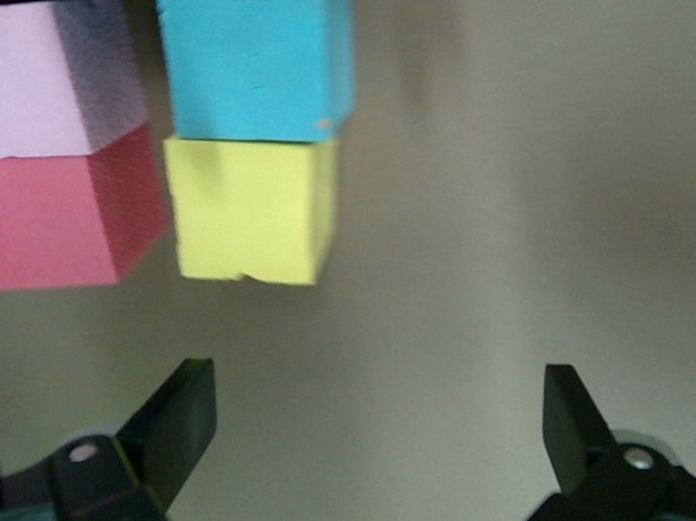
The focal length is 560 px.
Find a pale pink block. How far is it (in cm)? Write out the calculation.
Pixel: (44, 74)
Endpoints: (40, 1), (48, 154)
Size in the image = sqrt((48 - 40)^2 + (154 - 1)^2) = 153 px
Physical size ≈ 5.8 cm
Depth = focal length * physical size / size in the image = 560 * 5.8 / 153 = 21.2 cm
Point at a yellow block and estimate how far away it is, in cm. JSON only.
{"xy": [253, 199], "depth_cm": 22.5}
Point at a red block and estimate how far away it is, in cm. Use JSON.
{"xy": [46, 221], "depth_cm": 23.0}
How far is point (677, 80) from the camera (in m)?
0.259
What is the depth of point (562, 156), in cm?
27.4
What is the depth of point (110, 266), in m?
0.238
